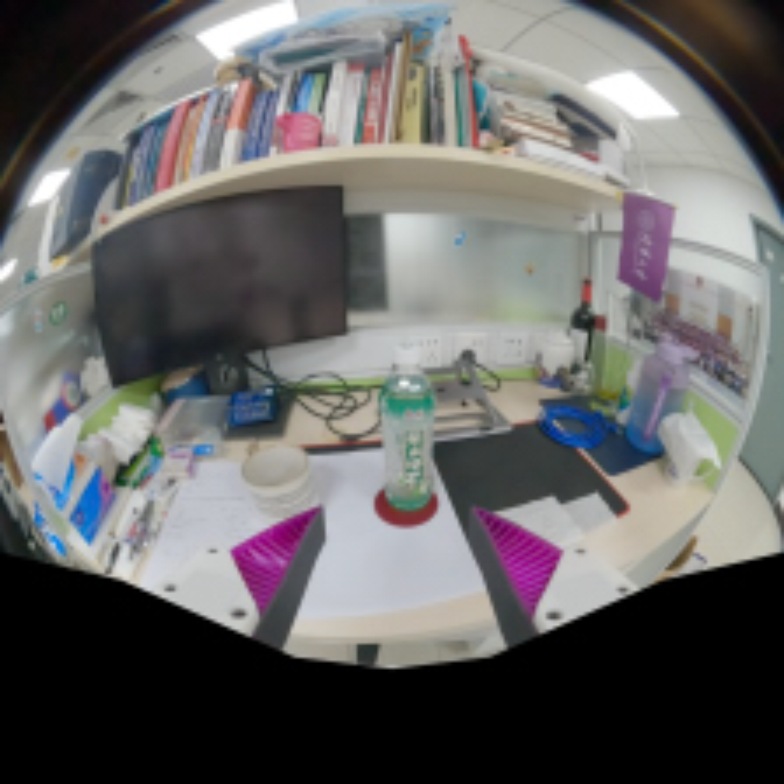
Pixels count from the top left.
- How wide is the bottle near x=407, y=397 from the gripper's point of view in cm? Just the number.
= 5.2
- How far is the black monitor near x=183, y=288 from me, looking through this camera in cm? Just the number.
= 45.3
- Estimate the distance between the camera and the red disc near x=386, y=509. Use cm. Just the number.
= 38.6
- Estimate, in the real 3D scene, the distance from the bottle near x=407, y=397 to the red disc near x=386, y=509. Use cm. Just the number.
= 17.2
